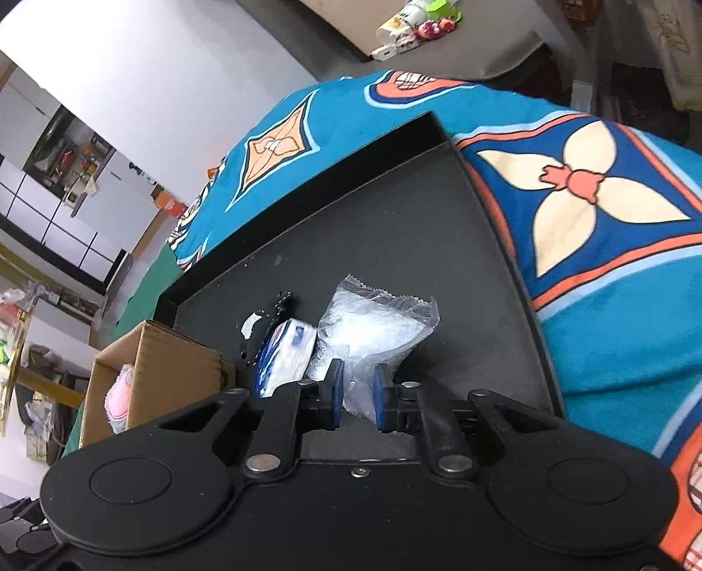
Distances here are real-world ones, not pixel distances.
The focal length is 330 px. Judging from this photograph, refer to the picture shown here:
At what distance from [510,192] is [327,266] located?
149 millimetres

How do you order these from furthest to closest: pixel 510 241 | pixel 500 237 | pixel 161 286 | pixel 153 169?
pixel 153 169 → pixel 161 286 → pixel 510 241 → pixel 500 237

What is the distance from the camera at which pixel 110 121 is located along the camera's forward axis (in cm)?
97.3

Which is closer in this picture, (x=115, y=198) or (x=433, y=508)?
(x=433, y=508)

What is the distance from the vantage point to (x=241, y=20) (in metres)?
1.050

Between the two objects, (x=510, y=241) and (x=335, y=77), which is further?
(x=335, y=77)

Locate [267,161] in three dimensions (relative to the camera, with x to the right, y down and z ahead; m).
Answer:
(-0.140, -0.190, 0.451)

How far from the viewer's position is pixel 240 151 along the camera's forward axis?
0.546 metres

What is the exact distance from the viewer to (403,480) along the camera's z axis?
0.171ft

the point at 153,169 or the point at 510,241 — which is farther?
the point at 153,169

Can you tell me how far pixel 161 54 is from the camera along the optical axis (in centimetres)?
94.1

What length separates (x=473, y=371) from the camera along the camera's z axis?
164mm

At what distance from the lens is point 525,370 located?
0.149 metres

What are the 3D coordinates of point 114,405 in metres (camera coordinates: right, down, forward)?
(-0.218, 0.104, 0.214)

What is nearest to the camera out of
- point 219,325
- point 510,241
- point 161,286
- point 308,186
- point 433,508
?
point 433,508

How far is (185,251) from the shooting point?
48.7 centimetres

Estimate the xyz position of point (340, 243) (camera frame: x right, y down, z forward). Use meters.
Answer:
(-0.016, -0.037, 0.263)

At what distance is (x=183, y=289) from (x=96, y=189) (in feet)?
8.139

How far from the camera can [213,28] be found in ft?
3.299

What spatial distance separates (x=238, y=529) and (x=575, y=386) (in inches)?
6.12

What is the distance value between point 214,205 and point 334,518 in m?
0.545

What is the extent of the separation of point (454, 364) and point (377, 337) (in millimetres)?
58

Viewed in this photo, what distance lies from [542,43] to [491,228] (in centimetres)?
36.4
